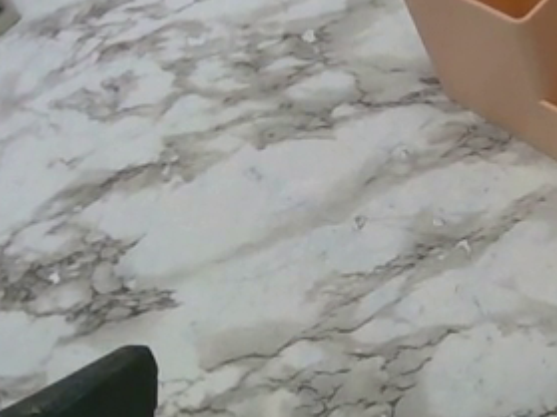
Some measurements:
The distance from the surface at (x=378, y=116) to the surface at (x=494, y=0) is 85mm.
Measured from the camera, the surface at (x=322, y=322) is 368mm away.
In this photo, of the surface at (x=428, y=328) and the surface at (x=378, y=116), the one closer to the camera is the surface at (x=428, y=328).
